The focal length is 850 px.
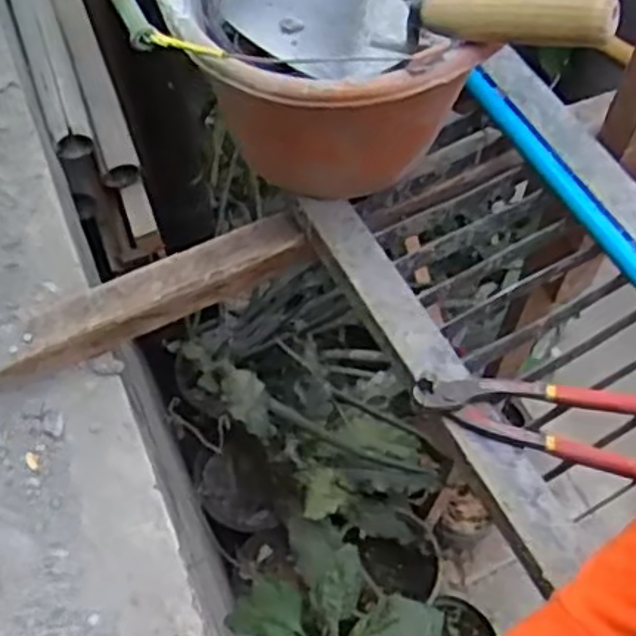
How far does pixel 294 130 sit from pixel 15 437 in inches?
14.36

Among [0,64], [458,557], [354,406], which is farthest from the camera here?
[458,557]

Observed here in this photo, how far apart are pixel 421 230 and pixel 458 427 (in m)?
0.194

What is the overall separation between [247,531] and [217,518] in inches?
3.10

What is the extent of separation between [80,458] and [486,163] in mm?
453

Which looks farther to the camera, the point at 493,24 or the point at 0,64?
the point at 0,64

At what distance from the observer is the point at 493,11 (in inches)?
20.85

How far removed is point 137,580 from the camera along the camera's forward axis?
0.697 meters

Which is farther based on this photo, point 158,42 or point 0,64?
point 0,64

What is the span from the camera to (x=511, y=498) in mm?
623

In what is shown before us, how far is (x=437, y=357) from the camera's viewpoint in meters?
0.663

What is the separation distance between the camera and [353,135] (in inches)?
23.85

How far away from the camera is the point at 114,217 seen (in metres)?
1.391

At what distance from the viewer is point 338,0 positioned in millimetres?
649

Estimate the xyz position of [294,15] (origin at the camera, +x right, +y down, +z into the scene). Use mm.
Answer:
(-18, -236, 644)

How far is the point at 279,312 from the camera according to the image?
6.739 feet

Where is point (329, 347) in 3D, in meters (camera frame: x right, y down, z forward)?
(0.029, 0.071, 2.114)

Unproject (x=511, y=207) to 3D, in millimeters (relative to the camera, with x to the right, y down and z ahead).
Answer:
(170, -98, 743)

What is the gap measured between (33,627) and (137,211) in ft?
2.185

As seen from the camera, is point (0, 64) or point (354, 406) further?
point (354, 406)

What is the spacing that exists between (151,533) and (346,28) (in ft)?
1.427

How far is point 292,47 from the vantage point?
630mm

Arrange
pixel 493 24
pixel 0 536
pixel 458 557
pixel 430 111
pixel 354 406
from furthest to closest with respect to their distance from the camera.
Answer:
pixel 458 557
pixel 354 406
pixel 0 536
pixel 430 111
pixel 493 24
